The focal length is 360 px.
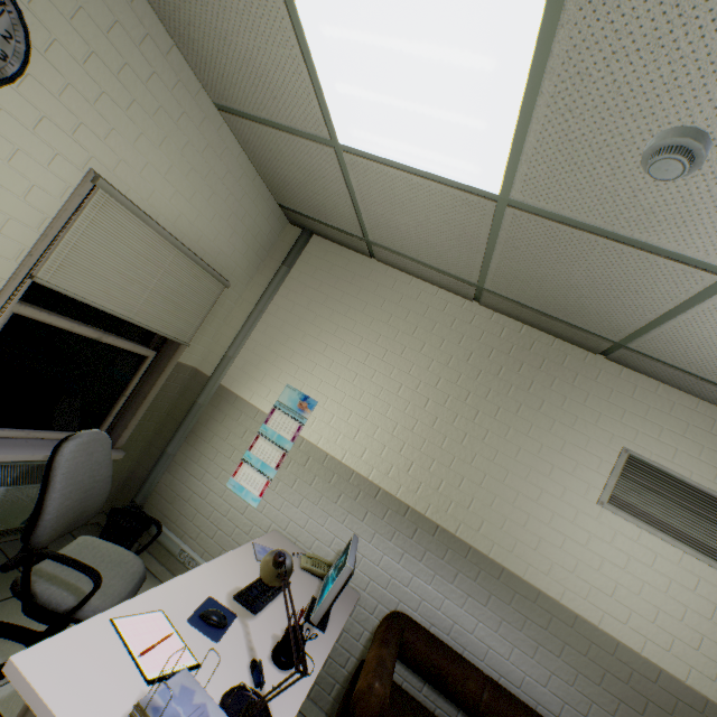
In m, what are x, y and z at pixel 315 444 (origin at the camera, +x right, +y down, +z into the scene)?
(-0.36, 0.72, 3.00)

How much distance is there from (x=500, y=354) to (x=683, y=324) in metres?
1.14

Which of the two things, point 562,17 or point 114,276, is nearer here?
point 562,17

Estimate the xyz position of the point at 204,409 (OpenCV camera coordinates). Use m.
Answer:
(-1.41, 0.47, 3.29)

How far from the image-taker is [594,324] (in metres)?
2.36

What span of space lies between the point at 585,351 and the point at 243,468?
2.91 metres

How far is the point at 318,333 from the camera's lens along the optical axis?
324 centimetres

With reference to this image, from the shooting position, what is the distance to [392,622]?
7.64ft

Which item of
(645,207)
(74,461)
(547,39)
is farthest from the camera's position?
(74,461)

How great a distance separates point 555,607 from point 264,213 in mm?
3784

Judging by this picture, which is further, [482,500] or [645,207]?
[482,500]

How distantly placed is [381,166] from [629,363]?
2.21 metres

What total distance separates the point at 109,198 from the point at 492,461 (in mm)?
3024

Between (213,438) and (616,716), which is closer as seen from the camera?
(616,716)

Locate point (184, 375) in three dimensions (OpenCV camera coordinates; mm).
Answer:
(-1616, 161, 3326)

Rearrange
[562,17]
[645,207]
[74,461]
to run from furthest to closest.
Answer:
[74,461], [645,207], [562,17]

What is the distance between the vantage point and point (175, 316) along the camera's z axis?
112 inches

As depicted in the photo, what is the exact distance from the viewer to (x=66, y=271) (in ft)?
6.68

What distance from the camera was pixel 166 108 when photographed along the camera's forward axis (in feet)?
7.05

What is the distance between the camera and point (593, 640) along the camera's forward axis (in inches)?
90.7

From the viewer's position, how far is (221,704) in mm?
1286

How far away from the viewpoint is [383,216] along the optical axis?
2523mm

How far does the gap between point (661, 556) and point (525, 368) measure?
146cm
